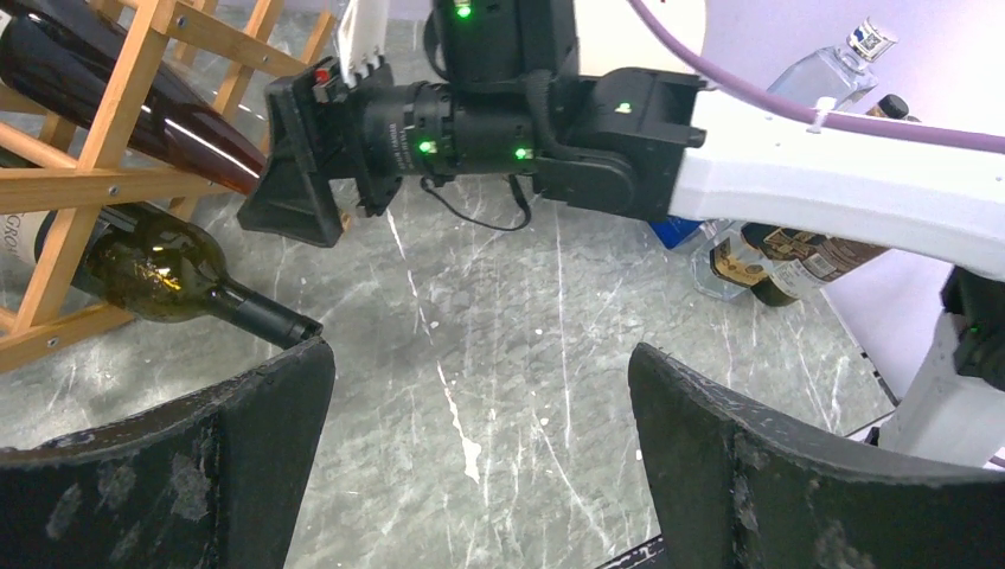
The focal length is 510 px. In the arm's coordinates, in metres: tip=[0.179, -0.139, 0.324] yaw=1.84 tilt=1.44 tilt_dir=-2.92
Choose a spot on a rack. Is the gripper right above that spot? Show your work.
Rack: at (75, 184)
Where the gripper would land: (346, 501)
Error right in the image ~ -0.184 m
Error up in the image ~ 0.123 m
Image right, in the arm's axes = (cos(yaw), sin(yaw)) = (cos(1.84), sin(1.84)) = (-0.266, 0.964)
Image up, in the arm's axes = (-sin(yaw), cos(yaw)) = (-0.964, -0.266)
Move = error right * image right + error up * image up = -0.184 * (-0.266, 0.964) + 0.123 * (-0.964, -0.266) = (-0.070, -0.210) m
Target = tip + move = (0.179, -0.139) + (-0.070, -0.210) = (0.109, -0.349) m
Distance to move = sqrt((-0.070)**2 + (-0.210)**2) = 0.221 m
Lined up (within 0.02 m)? 0.221 >= 0.02, so no
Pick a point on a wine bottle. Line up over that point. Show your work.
Wine bottle: at (152, 269)
Where the gripper would land: (346, 501)
Error right in the image ~ -0.157 m
Error up in the image ~ 0.118 m
Image right, in the arm's axes = (cos(yaw), sin(yaw)) = (cos(1.84), sin(1.84)) = (-0.266, 0.964)
Image up, in the arm's axes = (-sin(yaw), cos(yaw)) = (-0.964, -0.266)
Move = error right * image right + error up * image up = -0.157 * (-0.266, 0.964) + 0.118 * (-0.964, -0.266) = (-0.072, -0.183) m
Target = tip + move = (0.179, -0.139) + (-0.072, -0.183) = (0.107, -0.322) m
Distance to move = sqrt((-0.072)**2 + (-0.183)**2) = 0.197 m
Already lined up (within 0.02 m)? 0.197 >= 0.02, so no
